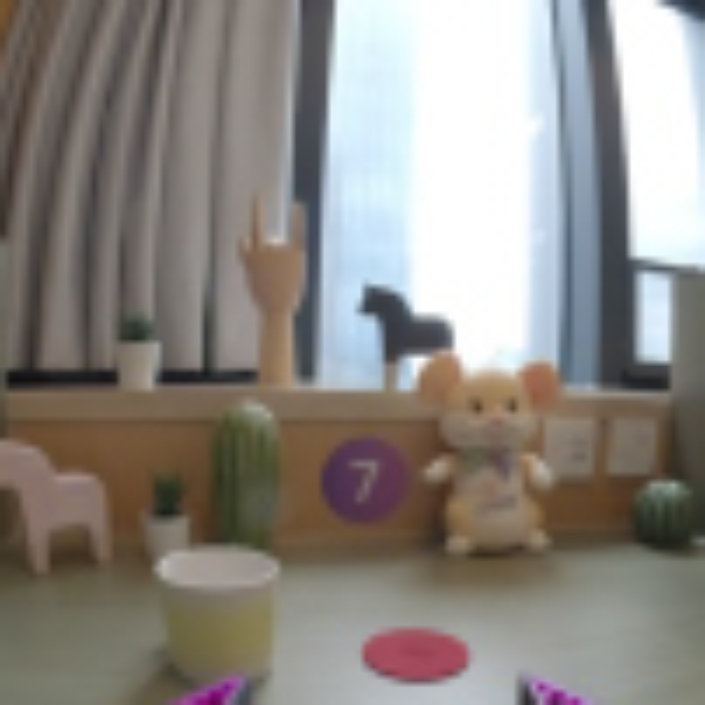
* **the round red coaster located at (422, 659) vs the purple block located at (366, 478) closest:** The round red coaster.
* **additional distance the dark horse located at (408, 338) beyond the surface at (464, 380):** 0.119 metres.
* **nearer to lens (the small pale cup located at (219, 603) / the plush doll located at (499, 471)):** The small pale cup.
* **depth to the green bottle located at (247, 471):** 0.705 metres.
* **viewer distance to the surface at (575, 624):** 0.514 metres.
